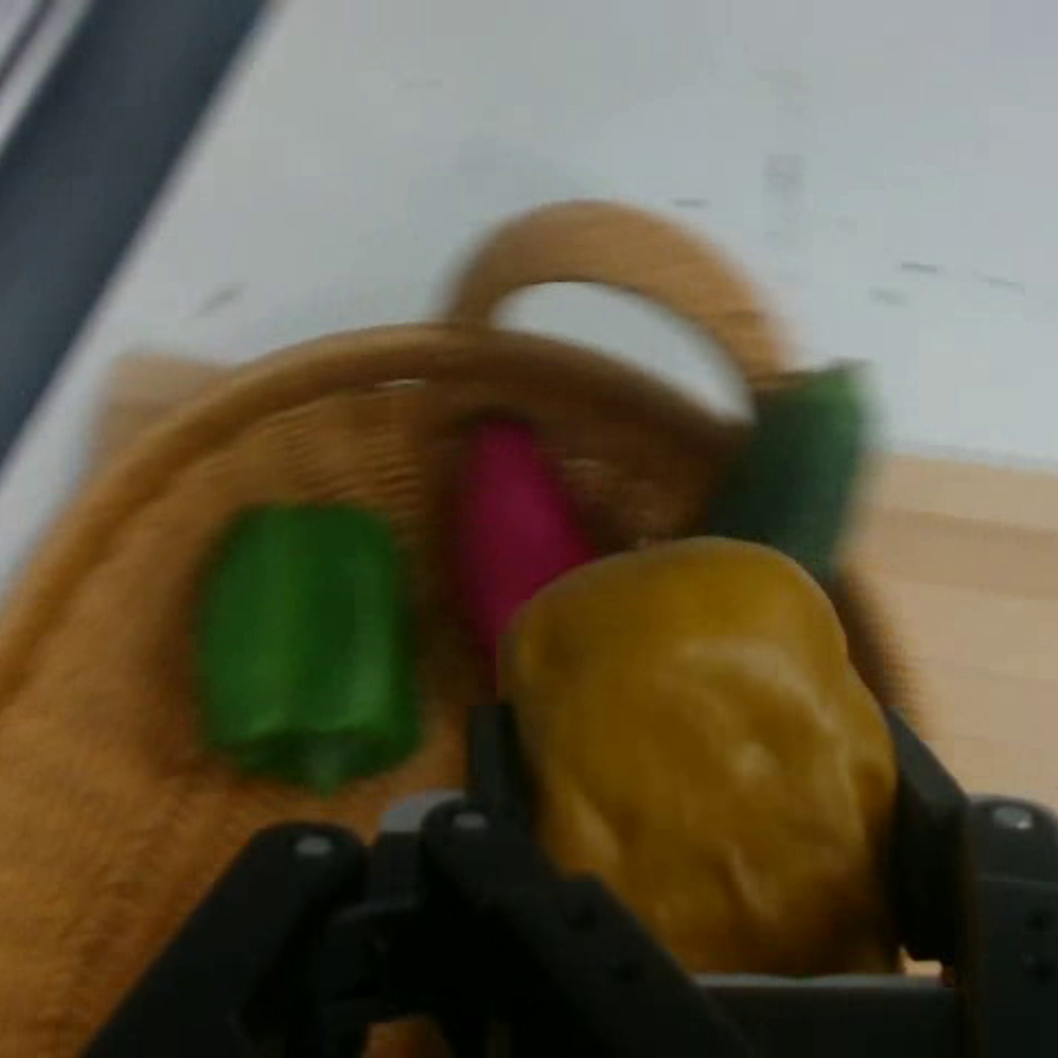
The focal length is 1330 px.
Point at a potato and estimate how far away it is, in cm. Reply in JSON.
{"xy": [702, 737], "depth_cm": 15.4}
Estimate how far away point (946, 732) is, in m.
0.43
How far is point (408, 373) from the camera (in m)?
0.41
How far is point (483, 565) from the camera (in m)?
0.40
